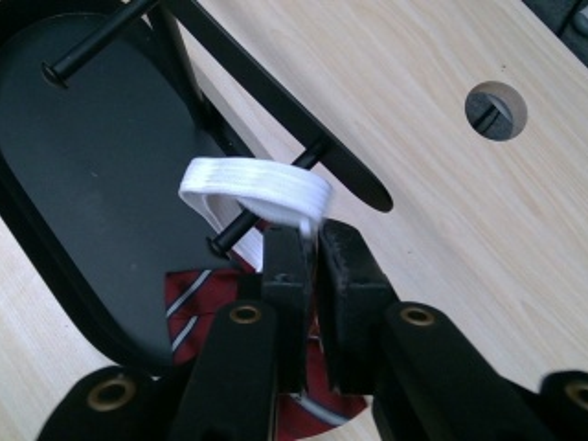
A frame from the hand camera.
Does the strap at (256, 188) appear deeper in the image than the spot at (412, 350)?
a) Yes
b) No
a
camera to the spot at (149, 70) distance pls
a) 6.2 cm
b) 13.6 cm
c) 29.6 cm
c
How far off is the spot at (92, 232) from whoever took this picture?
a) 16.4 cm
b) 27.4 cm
b
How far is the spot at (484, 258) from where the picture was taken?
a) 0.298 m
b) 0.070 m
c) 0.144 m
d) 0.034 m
a
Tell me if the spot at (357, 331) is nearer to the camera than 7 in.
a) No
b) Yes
b
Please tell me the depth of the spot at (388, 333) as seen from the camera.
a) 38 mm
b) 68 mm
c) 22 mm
b
